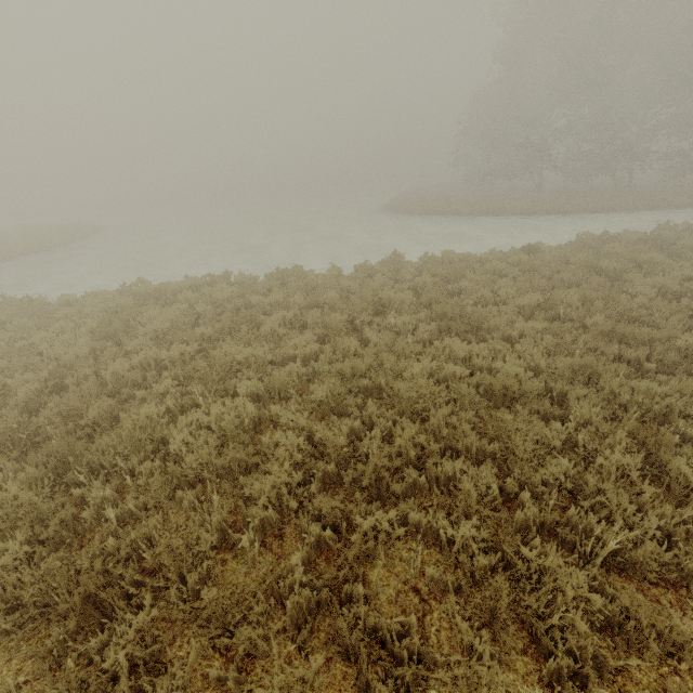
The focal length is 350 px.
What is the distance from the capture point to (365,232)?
23406 mm

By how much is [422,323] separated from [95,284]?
14885 millimetres

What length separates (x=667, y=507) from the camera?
11.0 ft

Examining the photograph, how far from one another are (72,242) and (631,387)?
33.8 meters

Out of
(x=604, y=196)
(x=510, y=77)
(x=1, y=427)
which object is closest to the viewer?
(x=1, y=427)

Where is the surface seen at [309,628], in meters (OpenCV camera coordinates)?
(-0.31, 2.32, 2.85)

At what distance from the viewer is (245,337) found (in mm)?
7367

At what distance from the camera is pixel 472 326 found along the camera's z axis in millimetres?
7551

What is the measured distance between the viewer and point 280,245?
842 inches

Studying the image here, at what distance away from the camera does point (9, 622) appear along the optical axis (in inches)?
120

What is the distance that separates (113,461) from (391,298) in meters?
6.69

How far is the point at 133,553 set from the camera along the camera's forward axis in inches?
137

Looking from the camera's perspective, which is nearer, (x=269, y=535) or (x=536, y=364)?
(x=269, y=535)

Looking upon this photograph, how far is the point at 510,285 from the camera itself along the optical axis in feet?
32.0

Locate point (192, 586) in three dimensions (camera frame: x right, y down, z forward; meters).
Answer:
(-1.38, 2.15, 3.10)

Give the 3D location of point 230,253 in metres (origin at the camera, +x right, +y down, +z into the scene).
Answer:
(-6.68, -5.31, 19.88)

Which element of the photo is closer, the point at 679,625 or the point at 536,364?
the point at 679,625

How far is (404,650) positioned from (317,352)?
519 cm

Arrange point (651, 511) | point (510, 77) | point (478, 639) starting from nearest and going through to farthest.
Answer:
1. point (478, 639)
2. point (651, 511)
3. point (510, 77)

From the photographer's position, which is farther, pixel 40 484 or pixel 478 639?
pixel 40 484

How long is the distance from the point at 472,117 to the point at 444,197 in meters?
10.2

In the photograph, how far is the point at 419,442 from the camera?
4.57 meters
